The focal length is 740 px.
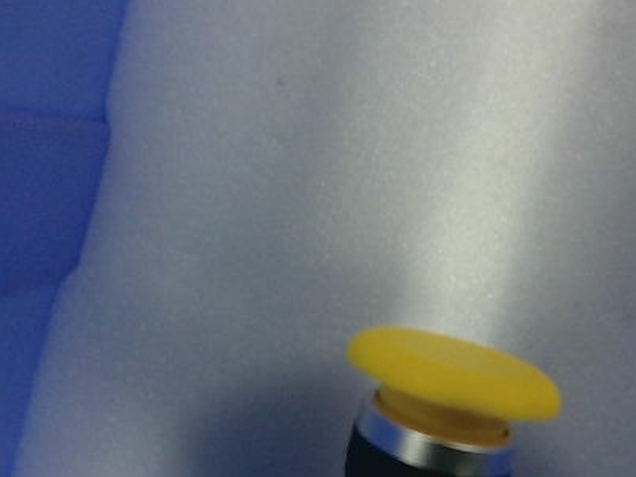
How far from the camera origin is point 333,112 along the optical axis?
0.162 m

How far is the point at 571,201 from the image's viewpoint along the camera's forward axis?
0.162m

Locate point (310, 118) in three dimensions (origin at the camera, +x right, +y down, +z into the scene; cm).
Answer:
(-0.2, -2.6, 16.2)

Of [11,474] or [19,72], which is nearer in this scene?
[19,72]

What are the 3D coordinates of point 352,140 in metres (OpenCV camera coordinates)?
(0.007, -0.021, 0.162)

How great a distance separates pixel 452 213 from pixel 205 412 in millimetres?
72

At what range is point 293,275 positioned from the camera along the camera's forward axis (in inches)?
6.49

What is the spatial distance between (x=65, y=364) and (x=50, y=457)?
2.2 cm

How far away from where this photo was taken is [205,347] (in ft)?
0.546

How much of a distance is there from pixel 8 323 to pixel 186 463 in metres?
0.052

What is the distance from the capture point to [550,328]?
0.165 meters

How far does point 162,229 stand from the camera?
0.164 metres

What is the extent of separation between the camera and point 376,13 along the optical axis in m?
0.160

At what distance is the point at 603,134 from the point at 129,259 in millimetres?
107

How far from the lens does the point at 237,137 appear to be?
0.162 meters

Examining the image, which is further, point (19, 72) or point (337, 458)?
point (337, 458)

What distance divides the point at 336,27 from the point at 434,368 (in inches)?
2.94

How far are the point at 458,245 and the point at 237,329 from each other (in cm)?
5.3

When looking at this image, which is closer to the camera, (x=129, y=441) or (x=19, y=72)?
(x=19, y=72)

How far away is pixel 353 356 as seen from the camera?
15.9 centimetres

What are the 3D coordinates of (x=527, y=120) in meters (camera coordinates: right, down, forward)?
(0.045, -0.026, 0.161)
